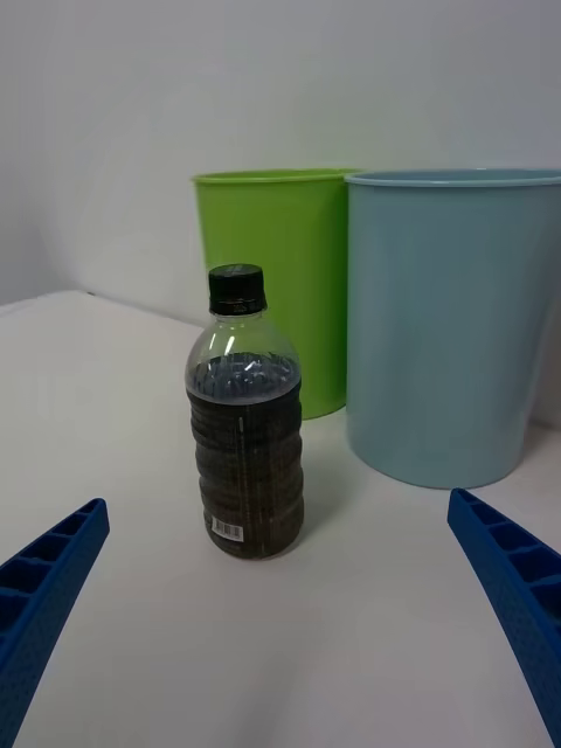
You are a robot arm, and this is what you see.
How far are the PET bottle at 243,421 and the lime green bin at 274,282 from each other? 165mm.
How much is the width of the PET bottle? 64mm.
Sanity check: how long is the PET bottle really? 184mm.
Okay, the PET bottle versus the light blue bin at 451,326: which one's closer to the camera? The PET bottle.
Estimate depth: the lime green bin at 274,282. 379mm.
